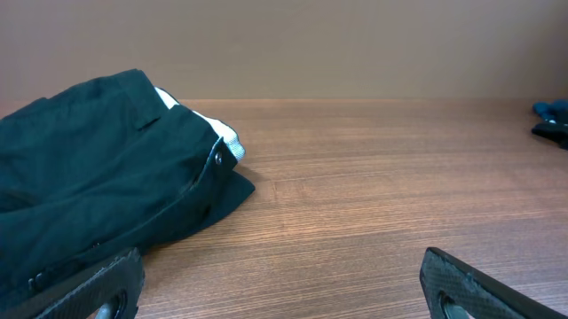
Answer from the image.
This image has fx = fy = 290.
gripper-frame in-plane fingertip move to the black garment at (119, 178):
left: 0.150 m, down: 0.058 m
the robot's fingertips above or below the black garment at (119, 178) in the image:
below
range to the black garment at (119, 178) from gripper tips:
0.224 m
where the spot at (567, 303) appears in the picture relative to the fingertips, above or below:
below
